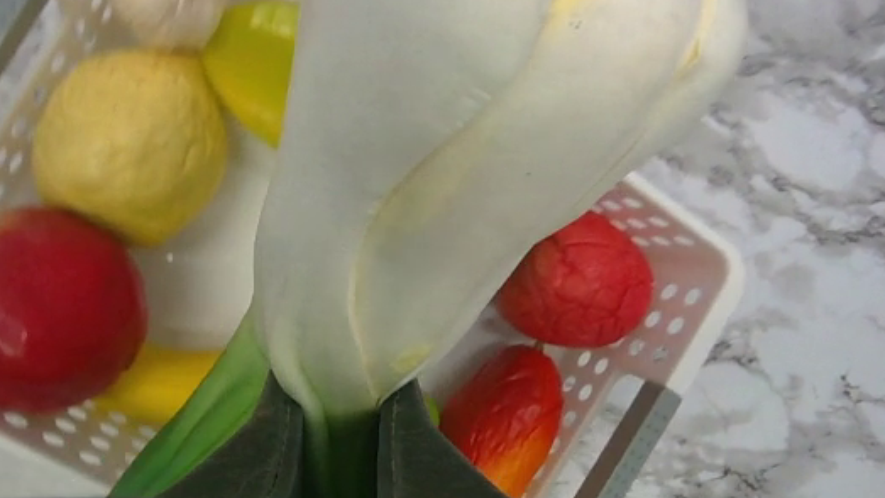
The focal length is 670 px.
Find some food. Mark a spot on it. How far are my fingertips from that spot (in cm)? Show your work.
Where the fingertips would meet: at (352, 381), depth ≈ 14.9 cm
Food: at (31, 305), depth ≈ 21.5 cm
Forward = object depth − fingertip depth = 21.5 − 14.9 = 6.6 cm
Right of the fingertips ≈ -10.8 cm
Down from the fingertips ≈ -1.6 cm
Distance = √(forward² + right² + down²) = √(6.6² + (-10.8)² + (-1.6)²) = 12.8 cm
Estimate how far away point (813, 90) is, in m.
0.37
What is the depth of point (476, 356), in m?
0.34
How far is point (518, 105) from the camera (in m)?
0.09
